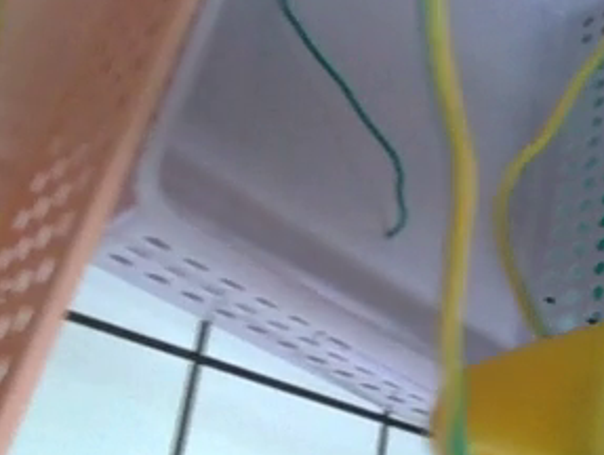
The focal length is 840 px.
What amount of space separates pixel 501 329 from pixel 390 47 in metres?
0.160

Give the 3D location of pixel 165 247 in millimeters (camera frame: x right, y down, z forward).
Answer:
(-43, 7, 273)

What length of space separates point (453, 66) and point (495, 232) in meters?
0.096

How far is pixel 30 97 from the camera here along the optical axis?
317 mm

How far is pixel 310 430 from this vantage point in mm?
352

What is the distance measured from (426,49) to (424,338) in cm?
16.0

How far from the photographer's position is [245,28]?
38.7cm

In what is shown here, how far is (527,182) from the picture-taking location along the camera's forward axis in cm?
48.1

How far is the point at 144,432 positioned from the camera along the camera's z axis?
0.310m

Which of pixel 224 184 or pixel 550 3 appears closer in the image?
pixel 224 184

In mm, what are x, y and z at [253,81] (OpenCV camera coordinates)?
(-21, -64, 382)

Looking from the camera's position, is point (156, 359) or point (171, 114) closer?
point (171, 114)

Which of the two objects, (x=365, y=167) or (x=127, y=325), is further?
(x=365, y=167)

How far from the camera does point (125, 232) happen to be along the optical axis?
0.890 ft

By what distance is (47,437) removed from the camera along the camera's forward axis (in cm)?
29.0

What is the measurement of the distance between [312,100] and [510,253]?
0.142 m

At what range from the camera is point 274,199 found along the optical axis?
1.220 feet

